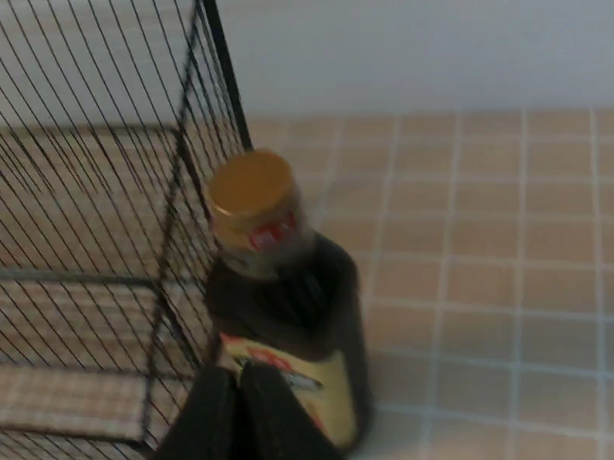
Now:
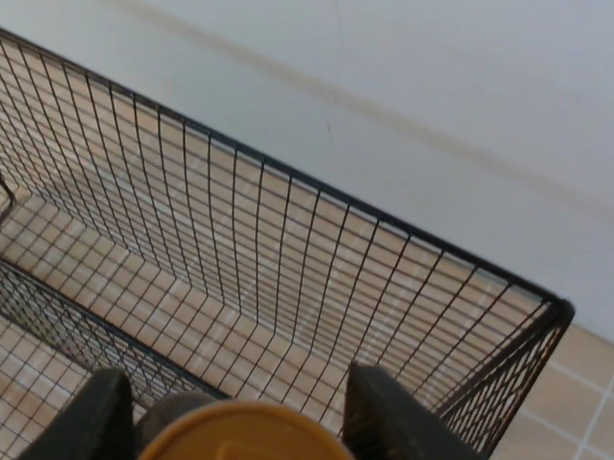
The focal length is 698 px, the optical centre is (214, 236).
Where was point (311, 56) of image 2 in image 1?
out of view
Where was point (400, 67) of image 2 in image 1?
out of view
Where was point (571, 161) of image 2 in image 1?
out of view
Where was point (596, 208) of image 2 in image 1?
out of view
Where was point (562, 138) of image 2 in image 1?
out of view
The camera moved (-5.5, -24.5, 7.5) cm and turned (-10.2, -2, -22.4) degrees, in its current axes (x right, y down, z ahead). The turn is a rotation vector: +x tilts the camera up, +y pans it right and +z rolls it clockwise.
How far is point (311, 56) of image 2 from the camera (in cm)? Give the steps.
Same point in image 1: out of view, so can't triangulate
Depth ≈ 41.7 cm
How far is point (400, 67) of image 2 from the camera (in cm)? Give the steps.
Same point in image 1: out of view, so can't triangulate
Depth ≈ 38.4 cm
